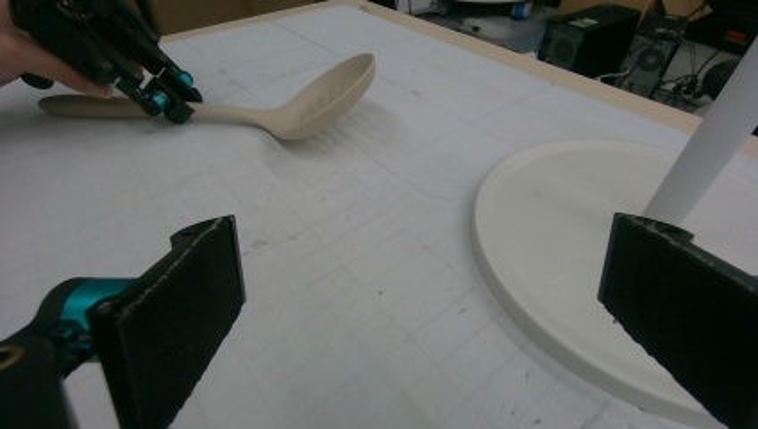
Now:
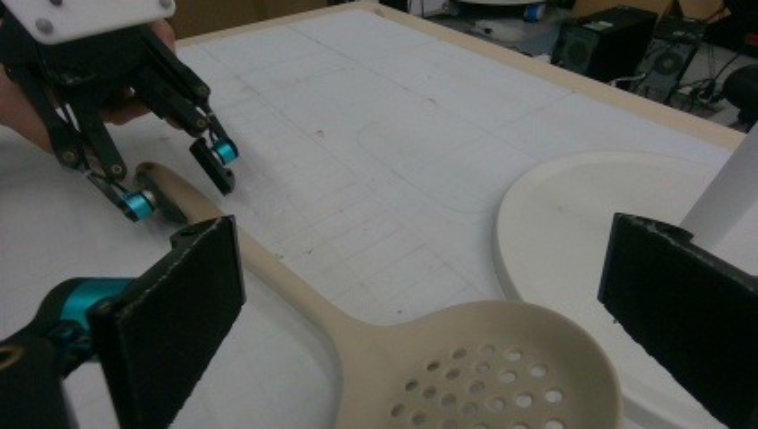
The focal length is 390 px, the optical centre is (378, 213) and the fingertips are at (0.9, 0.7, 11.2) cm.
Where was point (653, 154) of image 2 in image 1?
[627, 141]
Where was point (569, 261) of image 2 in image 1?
[545, 243]
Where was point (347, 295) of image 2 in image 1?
[329, 277]
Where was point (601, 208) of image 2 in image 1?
[577, 192]
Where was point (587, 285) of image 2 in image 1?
[562, 264]
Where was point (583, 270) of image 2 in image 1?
[560, 250]
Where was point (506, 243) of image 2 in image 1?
[484, 227]
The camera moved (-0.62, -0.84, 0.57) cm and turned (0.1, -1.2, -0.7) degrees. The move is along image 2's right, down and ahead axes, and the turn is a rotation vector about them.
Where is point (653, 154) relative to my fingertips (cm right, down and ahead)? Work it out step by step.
Same point in image 1: (627, 141)
Lens distortion: small
With the camera's turn undone = (627, 141) rotated by (-0.1, 1.2, 0.7) degrees = (639, 144)
Parallax in x = 639 - 653 = -14 px
Pixels from centre = 639 - 378 = 261 px
Depth = (focal length * move right - pixels from centre * move ahead) / parallax = (390 * (-0.62) - 261 * 0.57) / (-14) = (-241.8 - 148.77) / (-14) = -390.57 / (-14) = 27.9 cm
Right of the camera ≈ 19.9 cm
Down from the camera ≈ -4.3 cm
From the fingertips = (right, down, depth) - fingertips = (19.9, -4.3, 27.9) - (0.9, 0.7, 11.2) = (19.0, -5.0, 16.7) cm
Would the fingertips close on that exact spot? no
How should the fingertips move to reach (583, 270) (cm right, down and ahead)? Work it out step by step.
Same point in image 1: (560, 250)
Lens distortion: small
With the camera's turn undone = (560, 250) rotated by (-0.1, 1.2, 0.7) degrees = (570, 253)
Parallax in y = 253 - 270 = -17 px
Pixels from centre = 253 - 213 = 40 px
Depth = (focal length * move down - pixels from centre * move ahead) / parallax = (390 * (-0.84) - 40 * 0.57) / (-17) = (-327.6 - 22.8) / (-17) = -350.4 / (-17) = 20.6 cm
Right of the camera = (x - centre x) * depth / focal length = (583 - 378) * 20.6 / 390 = 10.8 cm
Down from the camera = (y - centre y) * depth / focal length = (270 - 213) * 20.6 / 390 = 3.0 cm
From the fingertips = (right, down, depth) - fingertips = (10.8, 3.0, 20.6) - (0.9, 0.7, 11.2) = (9.9, 2.3, 9.4) cm
Would the fingertips close on that exact spot? no
